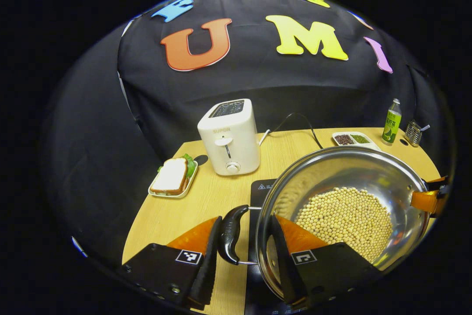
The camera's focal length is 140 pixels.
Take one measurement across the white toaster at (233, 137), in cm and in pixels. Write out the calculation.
Actual span ≈ 11.8 cm
Endpoints: (204, 143), (256, 133)
Apparent span = sqrt((256 - 204)^2 + (143 - 133)^2) = 53 px
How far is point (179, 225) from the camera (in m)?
0.237
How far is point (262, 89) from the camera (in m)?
0.484
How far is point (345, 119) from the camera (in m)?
0.553
